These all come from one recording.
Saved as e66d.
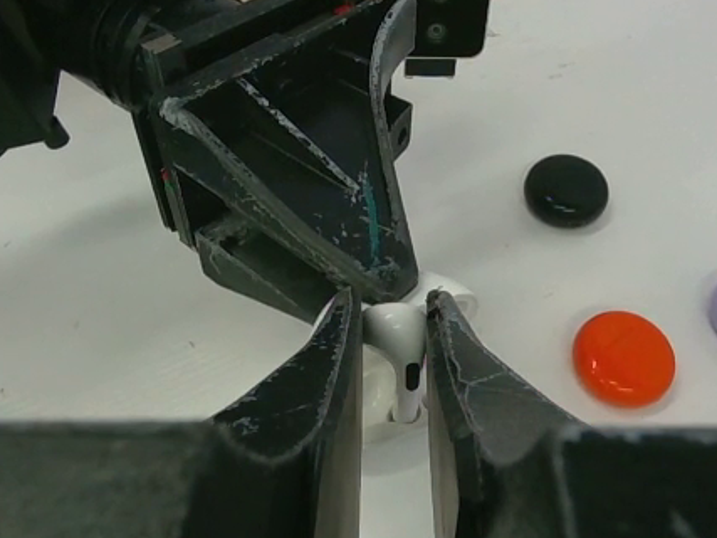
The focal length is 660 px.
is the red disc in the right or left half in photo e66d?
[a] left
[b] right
[b] right
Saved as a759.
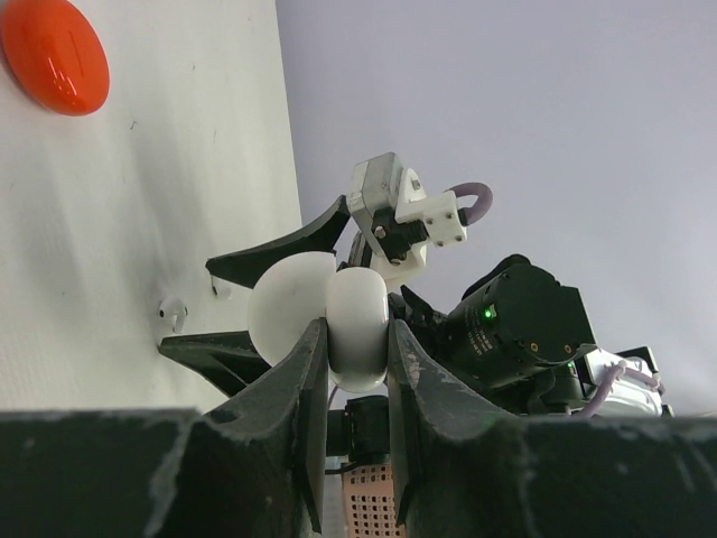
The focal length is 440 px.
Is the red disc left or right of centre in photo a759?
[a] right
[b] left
[b] left
